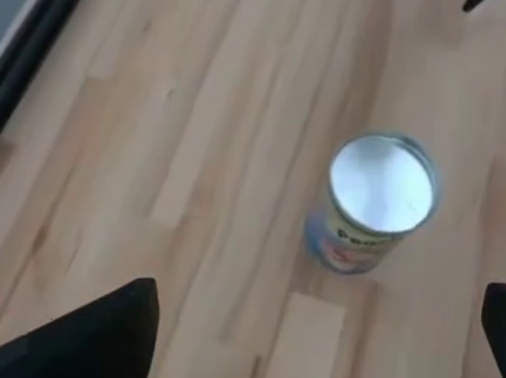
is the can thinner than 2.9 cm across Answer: no
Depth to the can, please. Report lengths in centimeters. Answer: 27.9 cm
